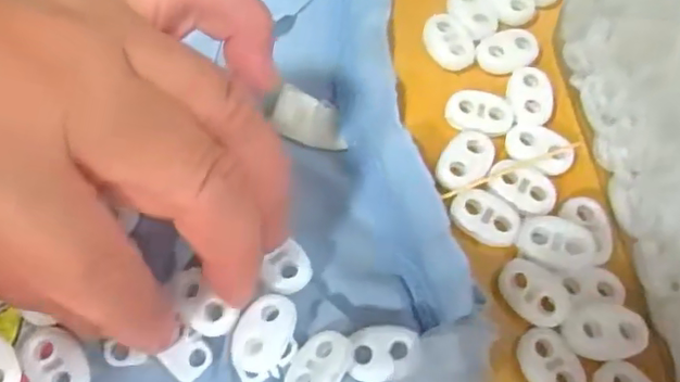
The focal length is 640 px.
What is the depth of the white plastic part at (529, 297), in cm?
18.7
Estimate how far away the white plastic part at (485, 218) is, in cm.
20.0
